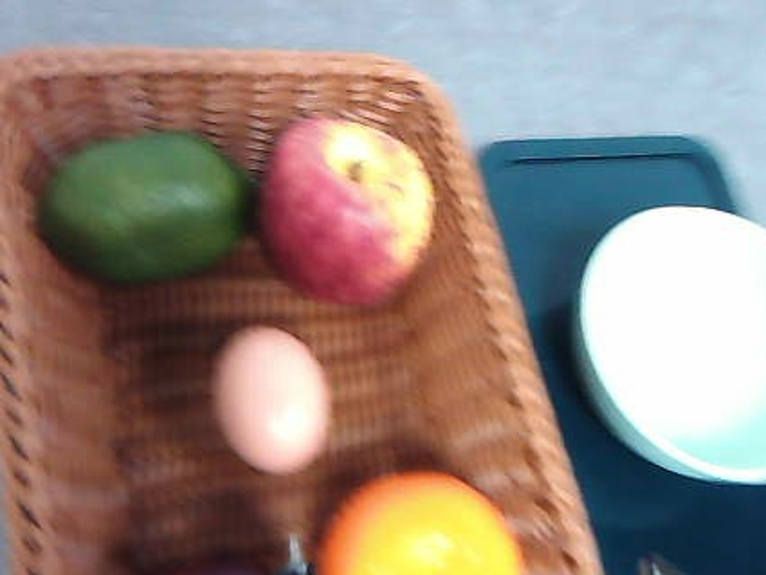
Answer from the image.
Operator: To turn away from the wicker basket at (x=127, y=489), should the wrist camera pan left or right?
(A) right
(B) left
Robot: A
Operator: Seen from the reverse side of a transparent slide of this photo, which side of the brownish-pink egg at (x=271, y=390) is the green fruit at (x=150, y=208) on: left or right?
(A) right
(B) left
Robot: A
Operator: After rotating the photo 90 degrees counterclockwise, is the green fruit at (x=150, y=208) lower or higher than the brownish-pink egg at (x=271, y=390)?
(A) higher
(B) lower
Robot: B
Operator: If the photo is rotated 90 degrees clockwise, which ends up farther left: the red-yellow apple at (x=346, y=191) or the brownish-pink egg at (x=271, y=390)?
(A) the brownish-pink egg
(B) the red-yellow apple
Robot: A
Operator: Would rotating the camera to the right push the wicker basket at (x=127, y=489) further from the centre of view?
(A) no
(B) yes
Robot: B
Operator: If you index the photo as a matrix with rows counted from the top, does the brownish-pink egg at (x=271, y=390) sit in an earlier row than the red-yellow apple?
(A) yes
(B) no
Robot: B
